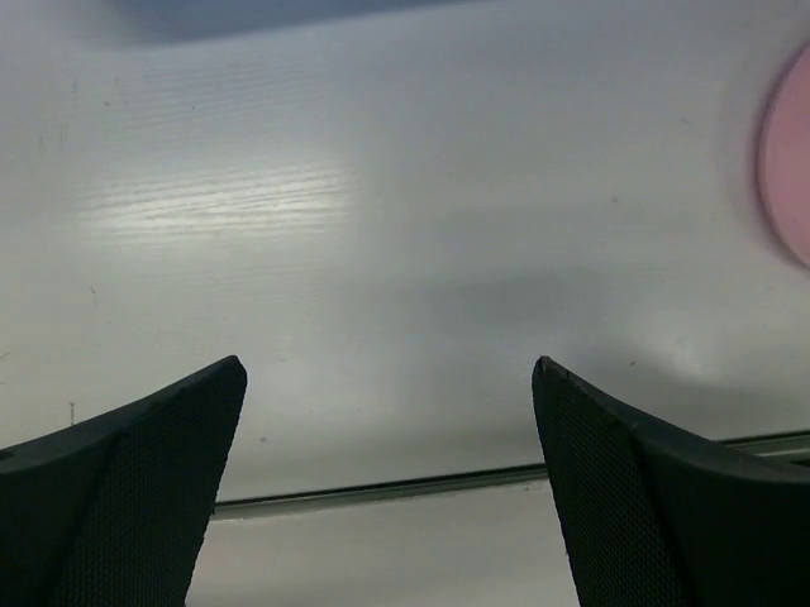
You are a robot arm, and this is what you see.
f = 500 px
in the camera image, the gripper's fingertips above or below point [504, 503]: above
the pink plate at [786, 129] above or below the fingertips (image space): above
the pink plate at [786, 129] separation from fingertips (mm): 371
